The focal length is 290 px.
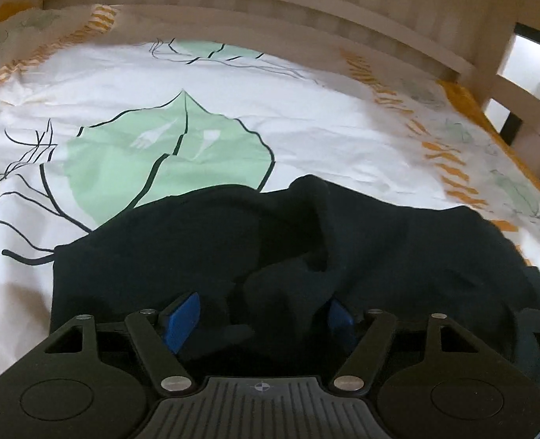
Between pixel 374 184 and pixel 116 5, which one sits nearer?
pixel 374 184

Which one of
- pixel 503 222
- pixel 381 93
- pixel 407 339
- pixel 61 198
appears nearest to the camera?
pixel 407 339

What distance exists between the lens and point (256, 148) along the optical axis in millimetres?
309

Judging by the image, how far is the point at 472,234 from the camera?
0.680 feet

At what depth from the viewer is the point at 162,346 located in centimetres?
7.3

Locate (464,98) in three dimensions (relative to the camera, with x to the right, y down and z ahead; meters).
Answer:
(0.697, -0.436, 0.805)

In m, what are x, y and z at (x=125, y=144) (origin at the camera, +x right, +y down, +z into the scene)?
(-0.142, -0.076, 0.258)

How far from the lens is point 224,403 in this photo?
0.05m

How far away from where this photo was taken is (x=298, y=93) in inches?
17.09

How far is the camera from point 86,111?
0.29 metres

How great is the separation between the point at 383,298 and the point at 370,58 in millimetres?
979

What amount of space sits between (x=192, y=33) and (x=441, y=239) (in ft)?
2.52

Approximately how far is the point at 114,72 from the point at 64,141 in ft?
0.59

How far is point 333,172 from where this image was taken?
11.75 inches

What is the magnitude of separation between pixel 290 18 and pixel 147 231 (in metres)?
0.97

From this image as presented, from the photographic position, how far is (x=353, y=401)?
5.2 cm

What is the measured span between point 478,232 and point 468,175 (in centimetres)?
27.0

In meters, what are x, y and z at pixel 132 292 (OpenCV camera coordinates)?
(-0.067, 0.035, 0.129)

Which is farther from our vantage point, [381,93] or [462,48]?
[462,48]

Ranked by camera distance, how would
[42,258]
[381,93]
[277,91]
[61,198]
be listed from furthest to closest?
[381,93] > [277,91] > [61,198] > [42,258]

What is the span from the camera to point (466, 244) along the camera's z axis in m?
0.20

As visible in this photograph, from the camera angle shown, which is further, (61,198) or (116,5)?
(116,5)

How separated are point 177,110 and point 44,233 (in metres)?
0.24
